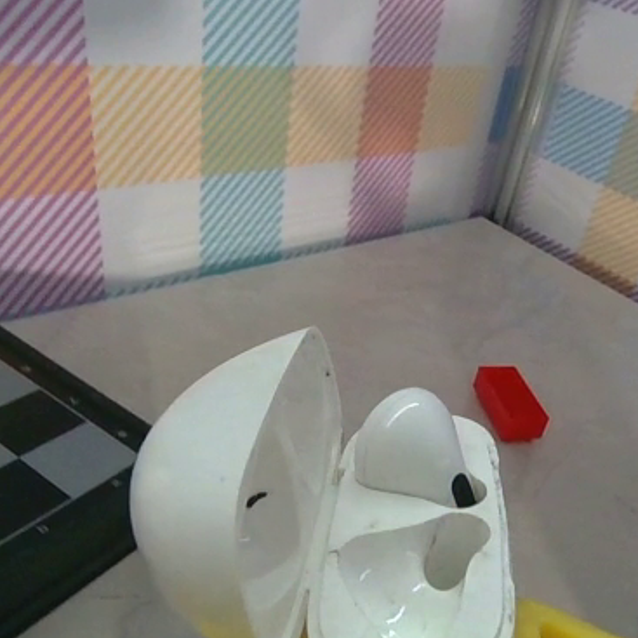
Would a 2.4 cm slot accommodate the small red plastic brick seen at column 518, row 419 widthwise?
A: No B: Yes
A
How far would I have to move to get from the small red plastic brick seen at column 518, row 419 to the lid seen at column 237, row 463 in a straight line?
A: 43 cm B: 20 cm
A
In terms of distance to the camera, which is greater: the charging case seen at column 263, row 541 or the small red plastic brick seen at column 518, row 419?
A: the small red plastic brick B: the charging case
A
